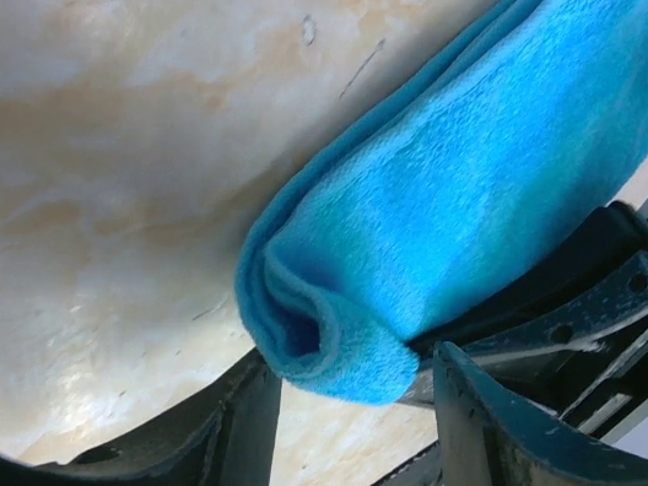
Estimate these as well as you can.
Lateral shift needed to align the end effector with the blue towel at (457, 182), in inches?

1.3 in right.

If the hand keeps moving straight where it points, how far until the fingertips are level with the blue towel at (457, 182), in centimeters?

5.9 cm.

